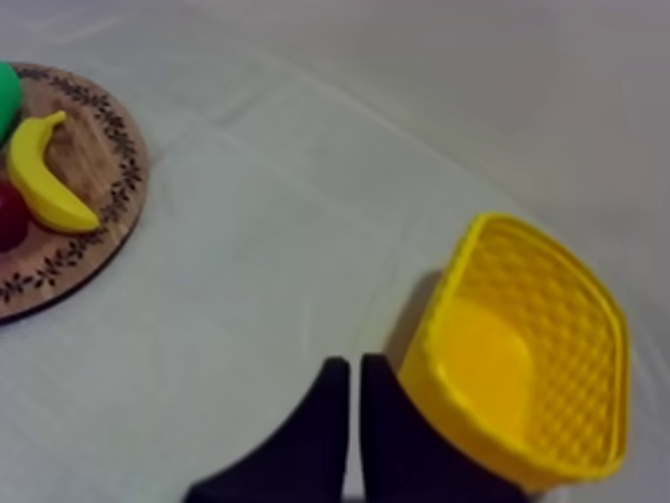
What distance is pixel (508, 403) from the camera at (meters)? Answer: Pixel (508, 403) is at a depth of 0.426 m.
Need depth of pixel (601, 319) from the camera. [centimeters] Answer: The range from the camera to pixel (601, 319) is 42.1 cm.
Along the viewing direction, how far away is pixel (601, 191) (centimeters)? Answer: The range from the camera to pixel (601, 191) is 58.9 cm.
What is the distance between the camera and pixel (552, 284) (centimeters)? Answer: Looking through the camera, pixel (552, 284) is about 44.3 cm away.
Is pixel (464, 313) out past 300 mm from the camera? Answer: yes
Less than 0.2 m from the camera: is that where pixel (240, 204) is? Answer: no
